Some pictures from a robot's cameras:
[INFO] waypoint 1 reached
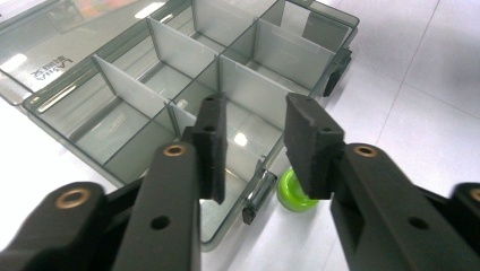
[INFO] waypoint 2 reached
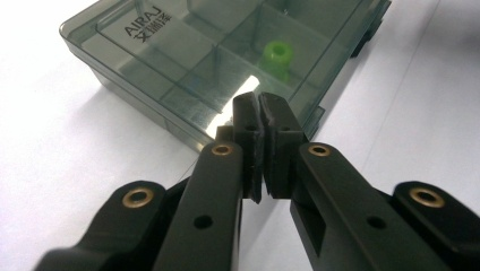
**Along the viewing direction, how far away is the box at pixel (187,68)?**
13.2 cm

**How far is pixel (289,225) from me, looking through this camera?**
14.3 cm

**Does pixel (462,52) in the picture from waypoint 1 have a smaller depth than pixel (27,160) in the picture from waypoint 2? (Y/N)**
N

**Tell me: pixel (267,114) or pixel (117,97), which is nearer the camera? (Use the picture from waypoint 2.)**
pixel (267,114)

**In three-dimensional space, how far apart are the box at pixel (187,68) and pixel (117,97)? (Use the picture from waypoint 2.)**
6.6 cm

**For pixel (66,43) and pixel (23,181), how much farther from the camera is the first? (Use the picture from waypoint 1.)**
6.0 cm

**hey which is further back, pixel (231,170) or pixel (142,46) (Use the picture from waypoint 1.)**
pixel (142,46)

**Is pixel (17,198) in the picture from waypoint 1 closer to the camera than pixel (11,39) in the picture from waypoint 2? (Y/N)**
Y

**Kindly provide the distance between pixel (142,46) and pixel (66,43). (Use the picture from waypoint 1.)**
6.6 cm

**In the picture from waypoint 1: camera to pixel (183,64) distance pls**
19.4 cm

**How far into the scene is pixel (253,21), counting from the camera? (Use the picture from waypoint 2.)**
16.4 cm

